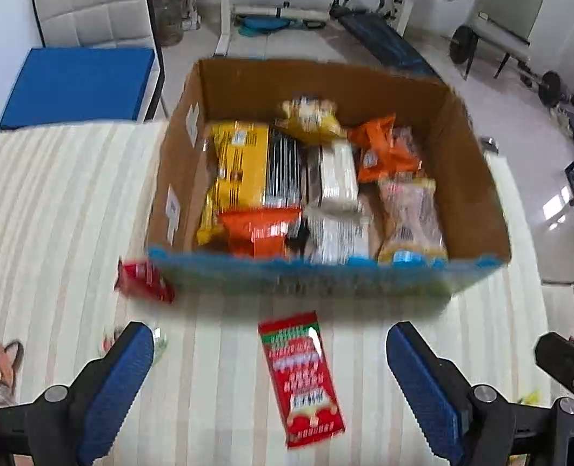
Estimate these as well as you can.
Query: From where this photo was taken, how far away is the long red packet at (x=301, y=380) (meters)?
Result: 0.294 meters
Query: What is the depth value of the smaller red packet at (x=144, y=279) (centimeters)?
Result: 30.6 centimeters
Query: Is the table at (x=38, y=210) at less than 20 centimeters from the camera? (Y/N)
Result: N
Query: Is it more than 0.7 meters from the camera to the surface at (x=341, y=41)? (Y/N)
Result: Y
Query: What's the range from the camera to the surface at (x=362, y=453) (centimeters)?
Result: 26.7 centimeters
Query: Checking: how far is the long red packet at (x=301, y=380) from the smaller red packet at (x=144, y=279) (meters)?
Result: 0.180 meters
